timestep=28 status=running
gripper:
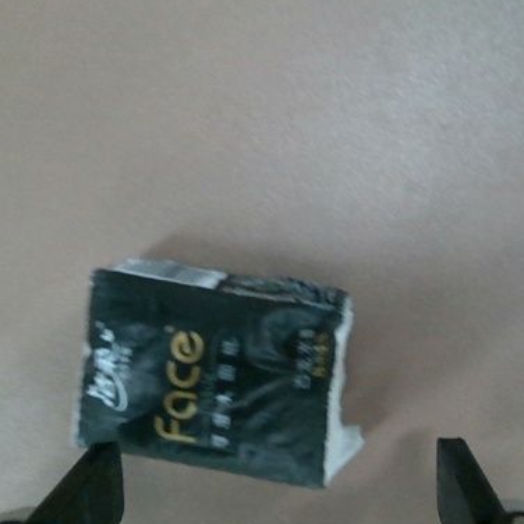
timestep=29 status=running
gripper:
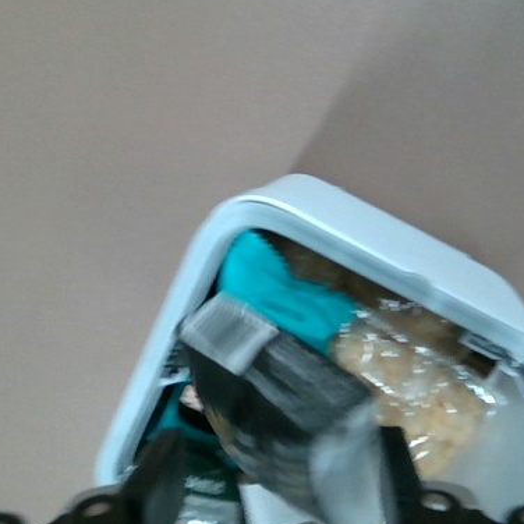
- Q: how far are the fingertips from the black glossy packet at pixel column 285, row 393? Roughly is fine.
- My estimate: 0.02 m.
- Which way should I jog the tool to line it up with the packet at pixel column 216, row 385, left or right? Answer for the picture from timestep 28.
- Easy: left.
